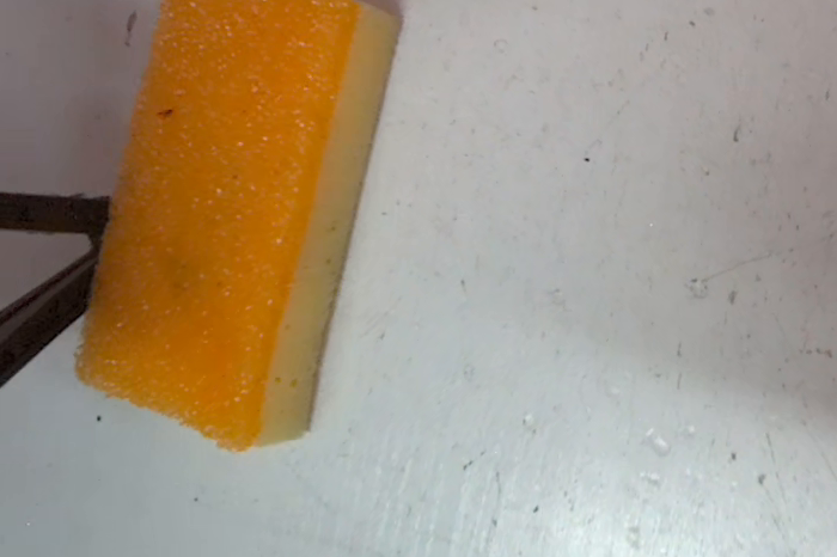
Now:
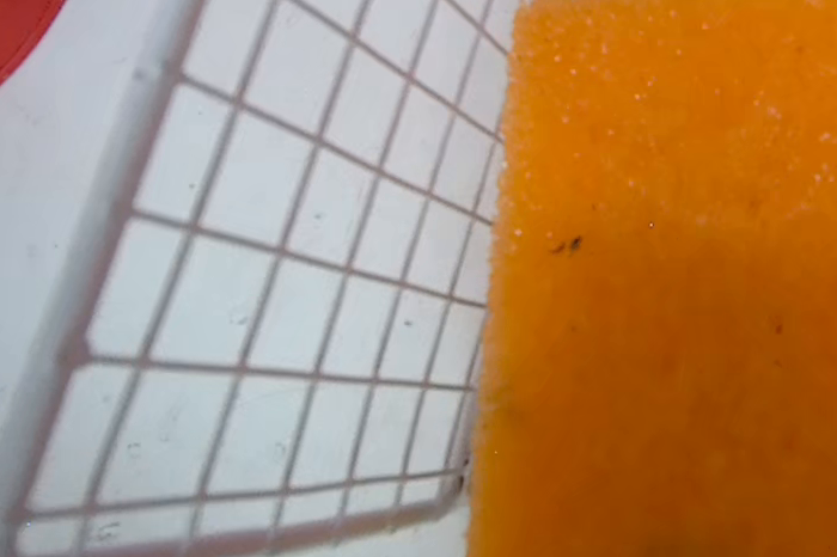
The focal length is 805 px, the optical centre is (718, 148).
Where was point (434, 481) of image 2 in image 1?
out of view
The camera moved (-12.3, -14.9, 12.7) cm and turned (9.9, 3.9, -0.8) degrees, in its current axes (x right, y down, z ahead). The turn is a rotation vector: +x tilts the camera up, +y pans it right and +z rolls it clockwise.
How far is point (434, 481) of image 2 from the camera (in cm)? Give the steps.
Same point in image 1: out of view, so can't triangulate
Depth by eye: about 13.4 cm
